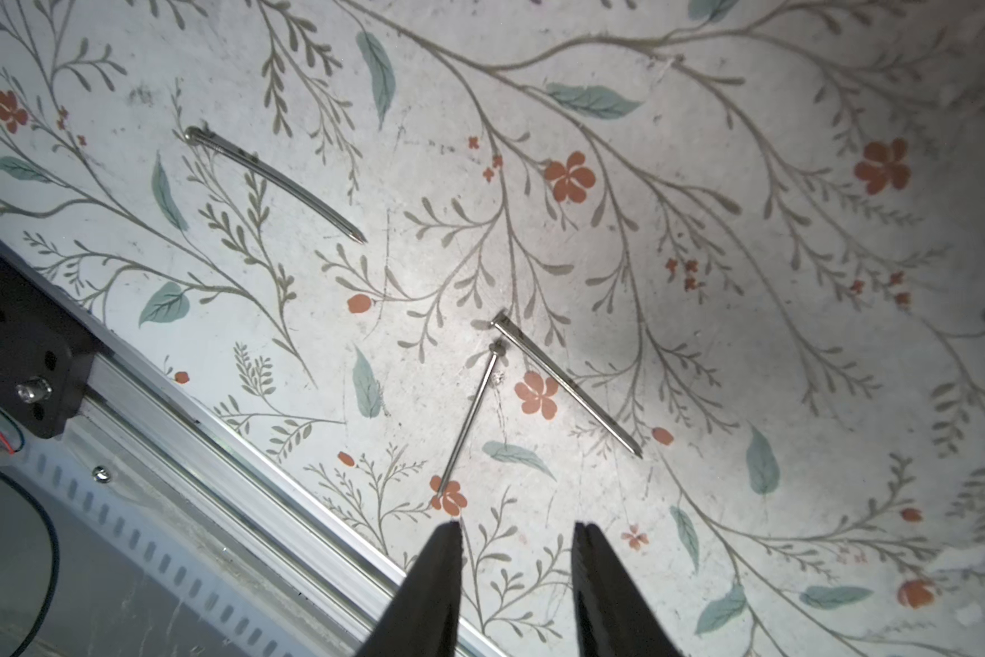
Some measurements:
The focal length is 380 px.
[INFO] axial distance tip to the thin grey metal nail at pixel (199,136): 9.3 cm
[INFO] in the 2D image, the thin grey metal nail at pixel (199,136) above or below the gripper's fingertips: above
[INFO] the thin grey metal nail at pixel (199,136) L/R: left
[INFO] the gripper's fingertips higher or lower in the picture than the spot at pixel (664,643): higher
